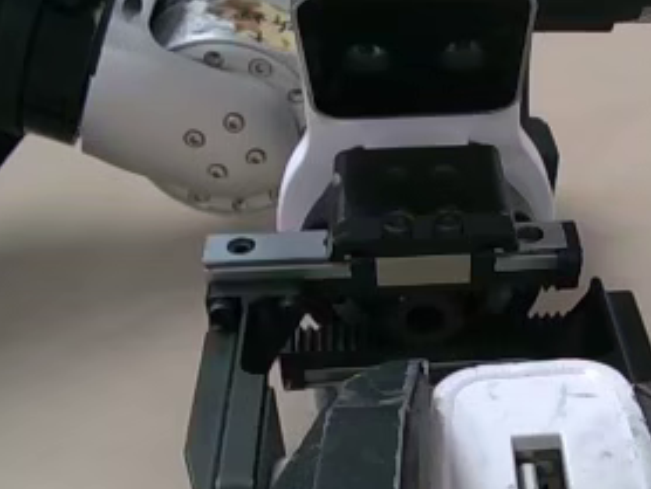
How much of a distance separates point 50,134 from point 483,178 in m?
0.136

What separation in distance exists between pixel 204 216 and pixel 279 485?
0.235 metres

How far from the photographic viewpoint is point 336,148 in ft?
0.612

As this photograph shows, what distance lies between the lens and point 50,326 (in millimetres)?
258

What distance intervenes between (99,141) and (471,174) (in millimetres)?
122

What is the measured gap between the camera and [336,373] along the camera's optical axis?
17.8 centimetres

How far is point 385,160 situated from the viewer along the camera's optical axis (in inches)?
7.16

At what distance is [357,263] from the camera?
168mm

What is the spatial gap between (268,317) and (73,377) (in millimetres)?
86

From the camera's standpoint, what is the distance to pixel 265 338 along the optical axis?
171 mm

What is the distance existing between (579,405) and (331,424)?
0.99 inches

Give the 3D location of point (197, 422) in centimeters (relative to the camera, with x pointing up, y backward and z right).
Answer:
(-2.9, -15.3, -2.0)

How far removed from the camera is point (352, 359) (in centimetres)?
17.8

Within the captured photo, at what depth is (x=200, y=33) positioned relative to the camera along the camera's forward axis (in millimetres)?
251

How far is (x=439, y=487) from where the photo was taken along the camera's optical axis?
81mm

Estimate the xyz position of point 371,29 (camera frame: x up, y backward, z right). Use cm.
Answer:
(3.6, -15.7, 0.8)

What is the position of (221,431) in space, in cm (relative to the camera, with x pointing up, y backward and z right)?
(-3.0, -15.1, -1.6)

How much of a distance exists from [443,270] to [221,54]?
0.110 m
